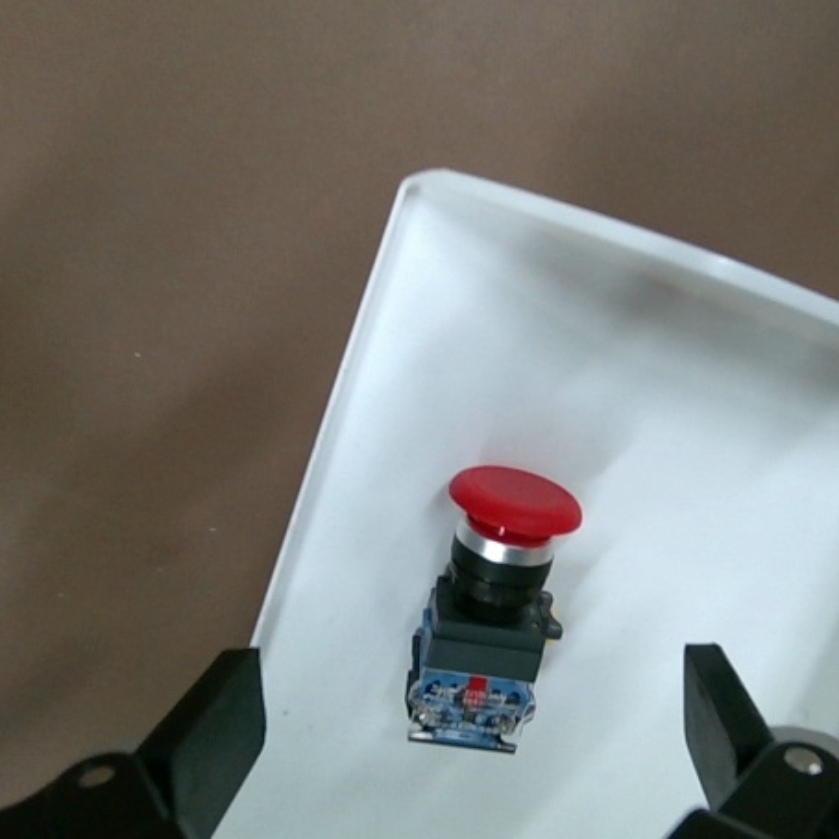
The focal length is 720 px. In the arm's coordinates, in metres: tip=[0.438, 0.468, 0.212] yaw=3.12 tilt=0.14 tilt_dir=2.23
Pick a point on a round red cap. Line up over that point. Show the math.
Round red cap: at (518, 507)
Where the gripper would land: (467, 574)
Offset right in the picture ≈ 0.015 m
Offset up in the picture ≈ 0.019 m
Picture right, in the arm's axes = (cos(yaw), sin(yaw)) = (cos(3.12), sin(3.12)) = (-1.000, 0.022)
Picture up, in the arm's axes = (-sin(yaw), cos(yaw)) = (-0.022, -1.000)
Move = offset right · picture right + offset up · picture up = 0.015 · (-1.000, 0.022) + 0.019 · (-0.022, -1.000) = (-0.015, -0.019) m
Goal = tip + move = (0.438, 0.468) + (-0.015, -0.019) = (0.423, 0.449) m
Length of the move = √((-0.015)² + (-0.019)²) = 0.024 m
Lined up to begin with (within 0.02 m)? 0.024 ≥ 0.02, so no
